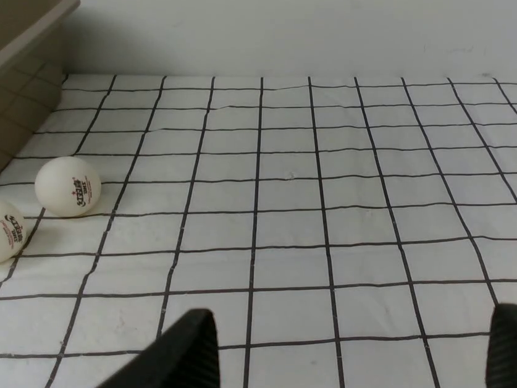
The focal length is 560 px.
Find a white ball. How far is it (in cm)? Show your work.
Pixel: (67, 185)
Edges: (67, 157), (67, 216)
Apparent span = 216 - 157 = 59 px
Real span ≈ 3.9 cm
Depth = focal length * real span / apparent span = 560 * 3.9 / 59 = 37.0 cm
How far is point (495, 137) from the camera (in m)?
0.478
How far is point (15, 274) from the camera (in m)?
0.334
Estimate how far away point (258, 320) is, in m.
0.306
